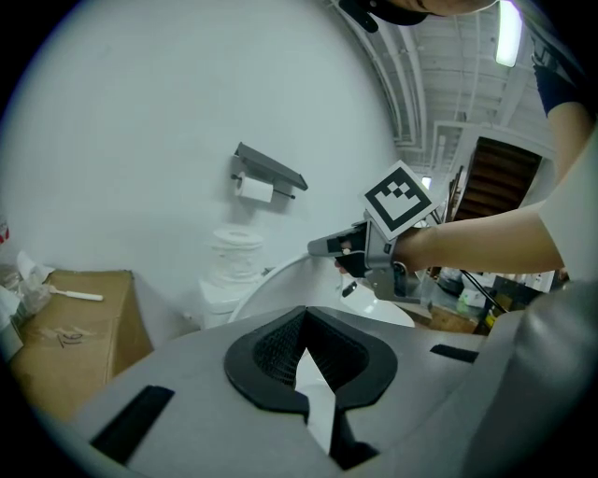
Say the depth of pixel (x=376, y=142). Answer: 118.2 cm
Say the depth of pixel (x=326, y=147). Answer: 68.6 cm
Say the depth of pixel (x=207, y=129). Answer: 30.0 cm
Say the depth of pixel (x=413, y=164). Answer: 236.5 cm
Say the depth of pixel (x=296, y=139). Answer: 53.7 cm
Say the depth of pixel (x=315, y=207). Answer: 75.3 cm
